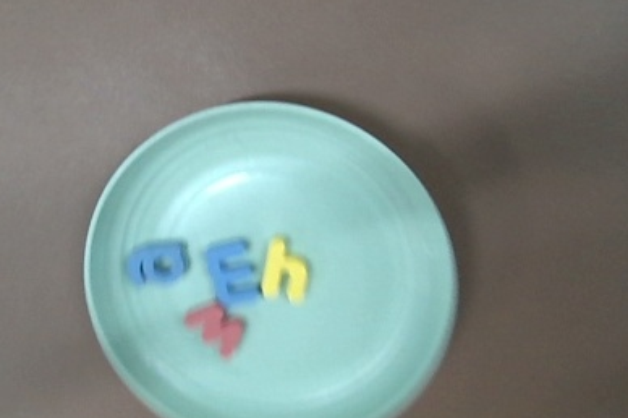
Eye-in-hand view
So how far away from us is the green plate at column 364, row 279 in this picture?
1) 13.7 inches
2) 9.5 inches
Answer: 1
